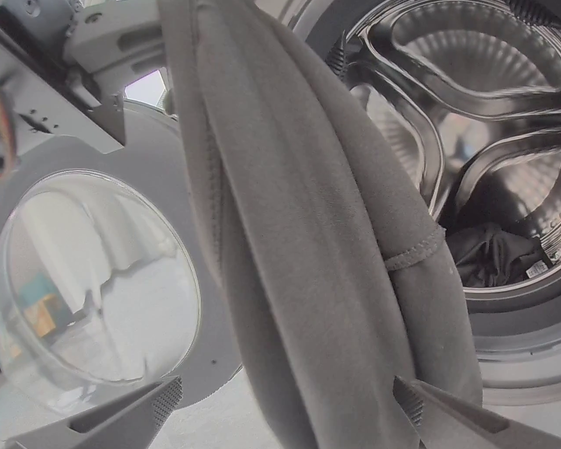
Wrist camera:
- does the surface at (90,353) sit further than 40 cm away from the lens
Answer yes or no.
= no
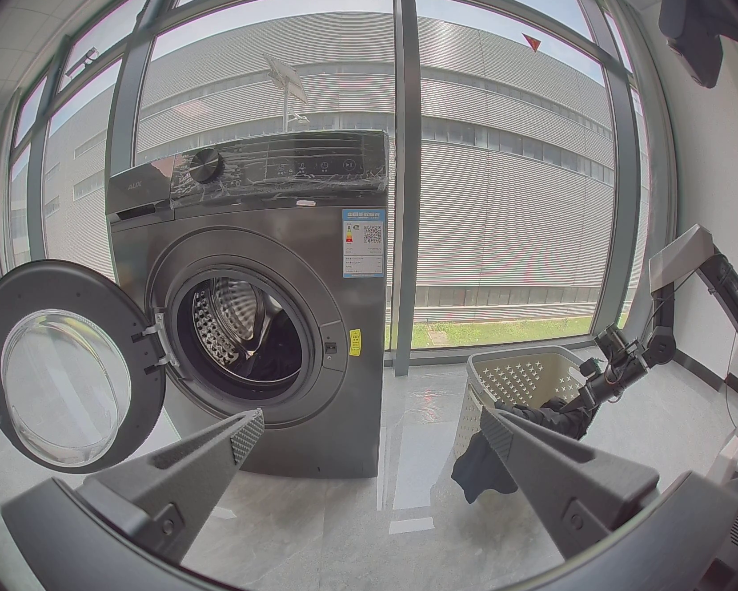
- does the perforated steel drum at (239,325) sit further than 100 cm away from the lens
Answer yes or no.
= no
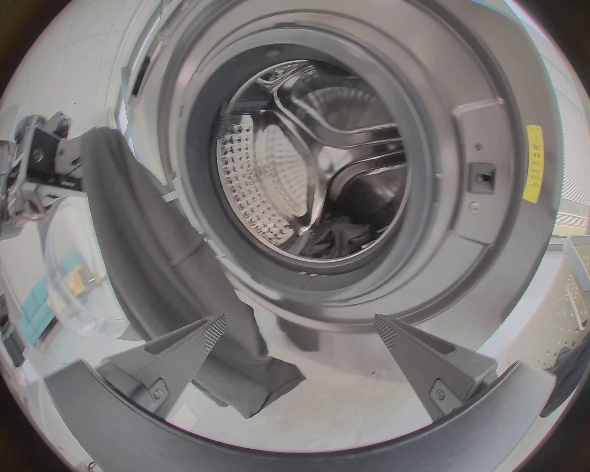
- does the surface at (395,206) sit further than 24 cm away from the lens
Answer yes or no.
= yes
